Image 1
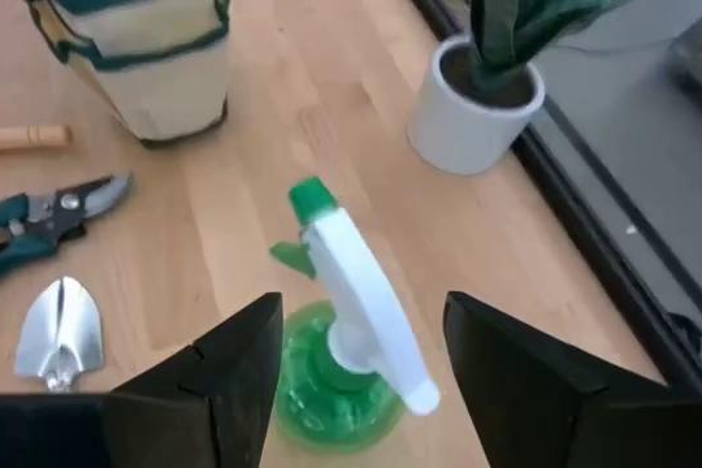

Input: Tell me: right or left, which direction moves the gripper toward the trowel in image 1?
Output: left
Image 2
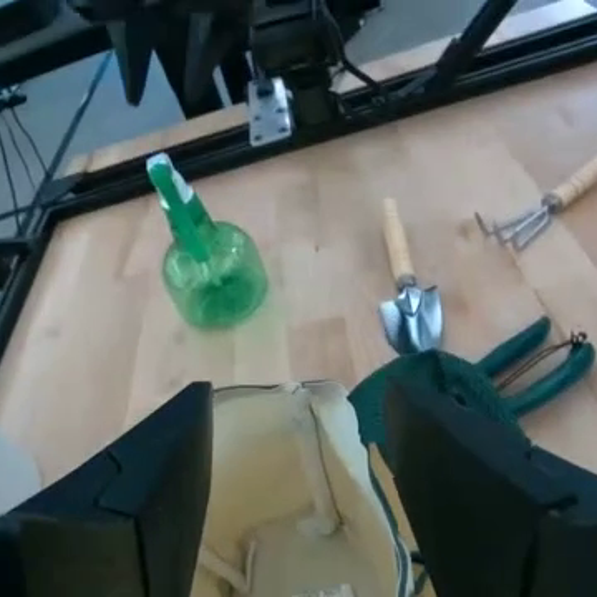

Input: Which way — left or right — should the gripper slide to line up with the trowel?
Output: right
